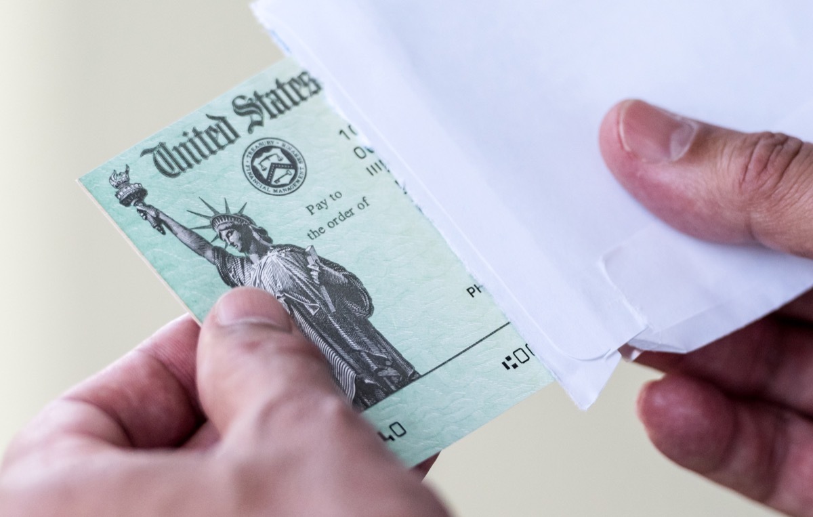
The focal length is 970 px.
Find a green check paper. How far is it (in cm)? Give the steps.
Position in the image: (321, 253)
Endpoints: (165, 130), (507, 406)
Span in pixels = √((507 - 165)² + (406 - 130)²) = 439 px
Real span ≈ 8.3 cm
Distance = focal length · real span / span in pixels = 970 · 8.3 / 439 = 18.3 cm
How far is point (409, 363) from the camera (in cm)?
18.1
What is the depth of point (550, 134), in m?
0.194
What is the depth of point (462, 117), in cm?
19.1
